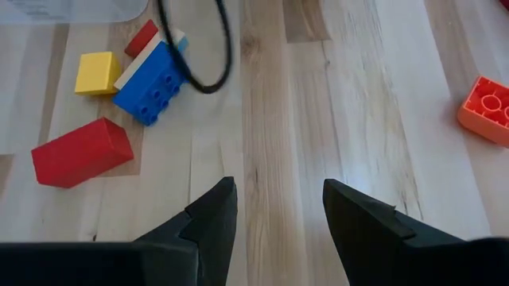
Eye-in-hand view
With the camera turning leftward, would whatever is at the centre of the current view leave the shot later or earlier than the blue block @ (147, 92)?
Answer: earlier
If you covered the half of the photo that doesn't show the red block @ (91, 150), which half would stay visible, right or left?
Answer: left
If sunlight bounced off a mirror at the blue block @ (147, 92) and landed on the orange block @ (483, 112), which way in the frame would the reflected light travel, left or right?
Answer: right
Would it be a mistake to describe the red block @ (91, 150) as being to the left of the orange block @ (483, 112) in this photo?
Answer: no
Viewing this photo on a small screen that starts at the top and scrolls down, which of the blue block @ (147, 92) or the red block @ (91, 150) comes into view first?
Answer: the blue block
